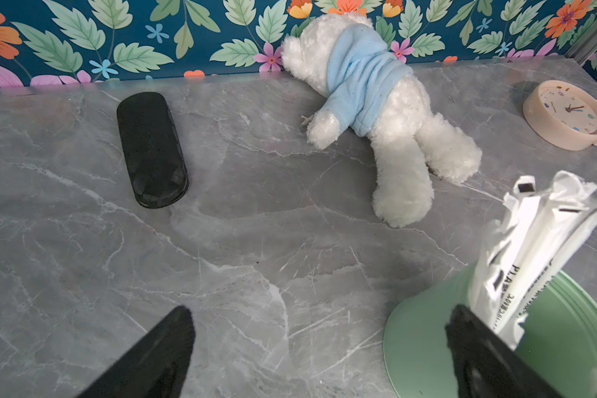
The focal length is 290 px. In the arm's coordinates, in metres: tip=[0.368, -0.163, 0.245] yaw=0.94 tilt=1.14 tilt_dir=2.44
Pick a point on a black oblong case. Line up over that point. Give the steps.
Black oblong case: pixel (150, 147)
Where the gripper would land: (290, 370)
Offset right in the image ~ -0.185 m
Offset up in the image ~ 0.201 m
Image right, in the arm's axes = (cos(yaw), sin(yaw)) = (cos(0.94), sin(0.94)) = (0.590, 0.808)
Image up, in the arm's axes = (-sin(yaw), cos(yaw)) = (-0.808, 0.590)
Move = offset right * image right + offset up * image up = -0.185 * (0.590, 0.808) + 0.201 * (-0.808, 0.590) = (-0.272, -0.031) m
New position = tip + move = (0.368, -0.163) + (-0.272, -0.031) = (0.096, -0.194) m
Length of the move = sqrt((-0.272)**2 + (-0.031)**2) = 0.274 m
Lined up to begin with (within 0.02 m)? 0.274 >= 0.02, so no
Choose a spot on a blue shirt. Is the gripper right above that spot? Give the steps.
Blue shirt: pixel (373, 99)
Where the gripper would land: (290, 370)
Offset right in the image ~ 0.077 m
Offset up in the image ~ 0.254 m
Image right, in the arm's axes = (cos(yaw), sin(yaw)) = (cos(0.94), sin(0.94)) = (0.590, 0.808)
Image up, in the arm's axes = (-sin(yaw), cos(yaw)) = (-0.808, 0.590)
Move = offset right * image right + offset up * image up = 0.077 * (0.590, 0.808) + 0.254 * (-0.808, 0.590) = (-0.160, 0.212) m
New position = tip + move = (0.368, -0.163) + (-0.160, 0.212) = (0.208, 0.049) m
Length of the move = sqrt((-0.160)**2 + 0.212**2) = 0.266 m
Lined up (within 0.02 m)? 0.266 >= 0.02, so no
